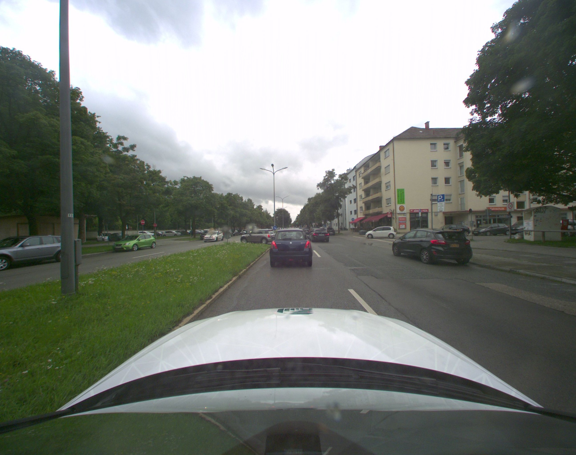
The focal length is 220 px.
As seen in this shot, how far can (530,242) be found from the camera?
12742 mm

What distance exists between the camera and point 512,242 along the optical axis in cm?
1379

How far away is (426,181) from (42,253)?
138ft

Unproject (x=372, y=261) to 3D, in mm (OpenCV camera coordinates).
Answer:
(3463, 1515, 9295)

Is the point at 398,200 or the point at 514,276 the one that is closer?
the point at 514,276

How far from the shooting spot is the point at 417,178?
33.9 m

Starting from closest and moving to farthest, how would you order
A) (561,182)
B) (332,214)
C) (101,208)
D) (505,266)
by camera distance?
(505,266), (561,182), (101,208), (332,214)

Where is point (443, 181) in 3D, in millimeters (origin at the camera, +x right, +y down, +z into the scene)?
(23809, -6887, 33903)

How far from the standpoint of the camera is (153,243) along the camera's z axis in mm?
21243

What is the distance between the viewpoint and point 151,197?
23.0 meters

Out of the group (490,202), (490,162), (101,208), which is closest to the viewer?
(490,162)

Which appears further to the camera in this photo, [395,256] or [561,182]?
[561,182]

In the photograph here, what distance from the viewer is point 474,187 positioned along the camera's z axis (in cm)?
1823

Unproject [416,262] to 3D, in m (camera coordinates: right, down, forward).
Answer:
(5.27, 1.53, 9.12)

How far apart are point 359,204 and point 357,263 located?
149ft

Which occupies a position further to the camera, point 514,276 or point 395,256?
point 395,256

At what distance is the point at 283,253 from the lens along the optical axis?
26.7 ft

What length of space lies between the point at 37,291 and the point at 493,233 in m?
36.5

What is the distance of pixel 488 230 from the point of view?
2583 cm

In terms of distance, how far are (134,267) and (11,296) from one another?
2.98 m

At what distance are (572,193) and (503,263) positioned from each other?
722 inches

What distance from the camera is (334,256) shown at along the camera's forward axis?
448 inches

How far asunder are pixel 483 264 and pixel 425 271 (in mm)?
3183
